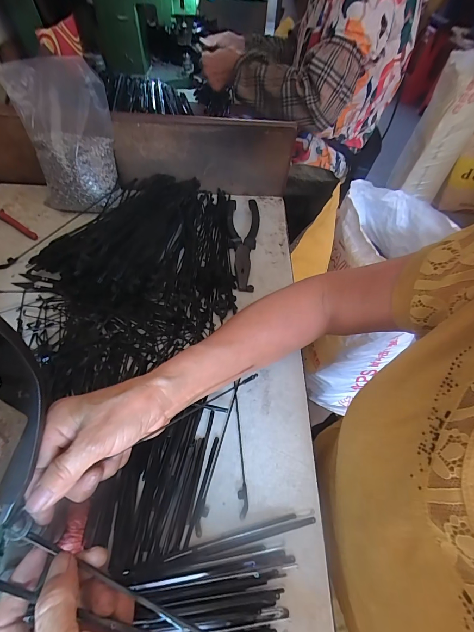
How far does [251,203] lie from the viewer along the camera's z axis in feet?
1.666

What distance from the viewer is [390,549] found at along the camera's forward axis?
0.201 m

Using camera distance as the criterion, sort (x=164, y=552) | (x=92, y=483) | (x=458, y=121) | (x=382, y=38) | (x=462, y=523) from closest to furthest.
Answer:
(x=462, y=523) < (x=92, y=483) < (x=164, y=552) < (x=382, y=38) < (x=458, y=121)

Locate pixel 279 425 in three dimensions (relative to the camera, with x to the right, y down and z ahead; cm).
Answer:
(4.4, 11.3, 31.9)

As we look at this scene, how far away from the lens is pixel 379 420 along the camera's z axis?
235mm

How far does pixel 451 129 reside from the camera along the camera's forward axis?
1.371 metres

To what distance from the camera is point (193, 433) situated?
1.003ft

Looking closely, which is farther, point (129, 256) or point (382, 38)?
point (382, 38)

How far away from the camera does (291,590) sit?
242mm

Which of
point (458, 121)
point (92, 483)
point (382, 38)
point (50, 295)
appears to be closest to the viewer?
point (92, 483)

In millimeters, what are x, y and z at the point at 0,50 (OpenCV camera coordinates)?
(-505, -566, 658)

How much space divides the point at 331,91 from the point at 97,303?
0.615m

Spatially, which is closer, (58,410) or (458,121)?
(58,410)

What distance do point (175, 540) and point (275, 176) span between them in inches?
20.55

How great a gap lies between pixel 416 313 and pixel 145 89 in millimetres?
868

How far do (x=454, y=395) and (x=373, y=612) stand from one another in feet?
0.497

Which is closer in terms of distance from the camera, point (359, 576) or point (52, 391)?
point (359, 576)

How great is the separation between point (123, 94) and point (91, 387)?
726 mm

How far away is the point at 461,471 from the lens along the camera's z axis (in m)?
0.171

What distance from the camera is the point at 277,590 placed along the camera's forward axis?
0.240 meters

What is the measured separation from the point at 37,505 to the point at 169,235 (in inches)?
13.95

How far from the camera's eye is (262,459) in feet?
0.980

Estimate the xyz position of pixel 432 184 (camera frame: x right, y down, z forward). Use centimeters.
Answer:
(100.7, -67.7, 158.9)
